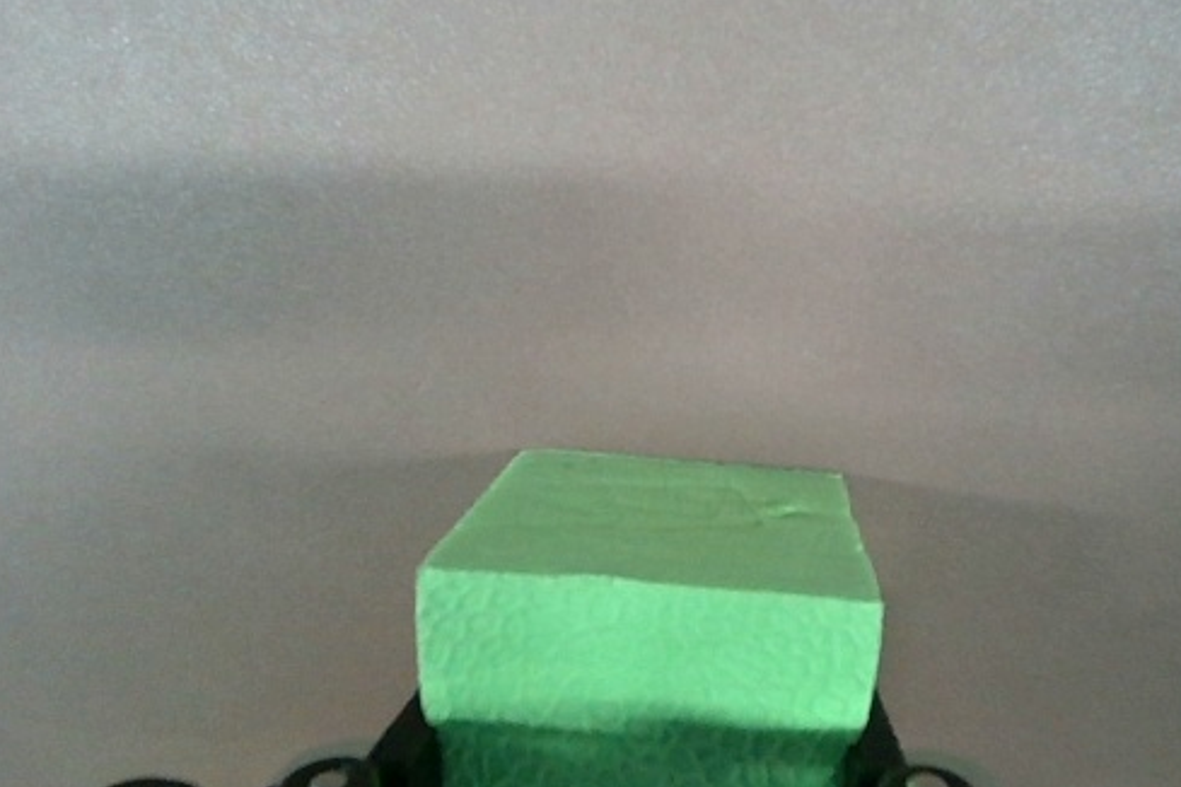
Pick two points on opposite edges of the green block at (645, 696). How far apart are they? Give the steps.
Actual size: about 6.0 cm
Opposite edges: (423, 696), (870, 696)
Size in the image = 870 - 423 = 447 px
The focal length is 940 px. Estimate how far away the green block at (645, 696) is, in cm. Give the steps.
Depth = focal length * actual size / size in the image = 940 * 6.0 / 447 = 12.6 cm
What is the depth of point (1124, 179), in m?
0.159
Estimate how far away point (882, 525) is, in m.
0.176
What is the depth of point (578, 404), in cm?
17.4
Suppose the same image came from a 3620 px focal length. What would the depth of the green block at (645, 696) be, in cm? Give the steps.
Depth = focal length * actual size / size in the image = 3620 * 6.0 / 447 = 48.6 cm
